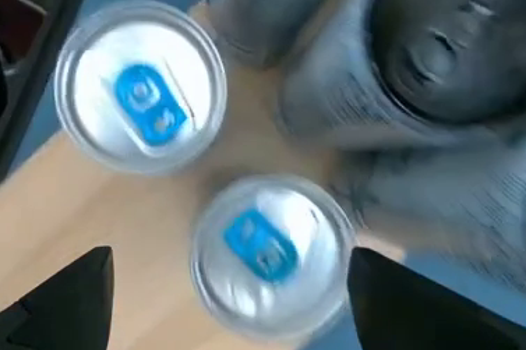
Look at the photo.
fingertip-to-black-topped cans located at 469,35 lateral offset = 0.057 metres right
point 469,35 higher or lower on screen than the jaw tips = higher
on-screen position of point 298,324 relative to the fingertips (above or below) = below
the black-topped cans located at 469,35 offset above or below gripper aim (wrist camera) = 0.053 metres up
